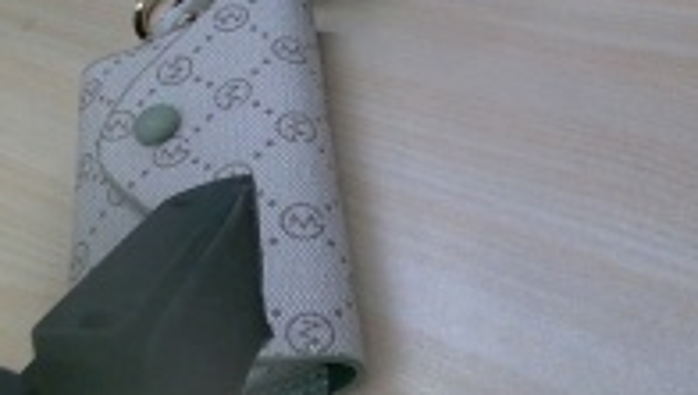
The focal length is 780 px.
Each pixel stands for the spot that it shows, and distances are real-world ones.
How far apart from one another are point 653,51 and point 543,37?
2.7 centimetres

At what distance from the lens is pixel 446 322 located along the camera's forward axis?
0.158 metres

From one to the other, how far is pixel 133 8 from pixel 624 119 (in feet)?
0.524

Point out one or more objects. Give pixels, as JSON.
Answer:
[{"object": "pouch", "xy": [226, 158]}]

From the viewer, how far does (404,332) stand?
16.1 cm

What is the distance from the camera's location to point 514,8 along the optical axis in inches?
7.59

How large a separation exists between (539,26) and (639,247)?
0.066 meters

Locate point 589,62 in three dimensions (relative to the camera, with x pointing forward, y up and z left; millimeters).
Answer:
(176, 32, -57)

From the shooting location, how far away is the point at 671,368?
0.136 metres

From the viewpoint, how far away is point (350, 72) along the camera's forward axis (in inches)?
8.00

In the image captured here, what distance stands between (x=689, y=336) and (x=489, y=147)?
2.41 inches

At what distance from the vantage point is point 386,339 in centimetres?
16.1

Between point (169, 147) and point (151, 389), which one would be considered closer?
point (151, 389)

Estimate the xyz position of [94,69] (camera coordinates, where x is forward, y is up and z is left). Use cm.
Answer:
(21.1, 3.3, 6.5)

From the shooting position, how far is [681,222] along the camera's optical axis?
0.486 ft

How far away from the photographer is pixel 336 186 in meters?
0.169

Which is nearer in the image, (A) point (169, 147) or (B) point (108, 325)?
(B) point (108, 325)
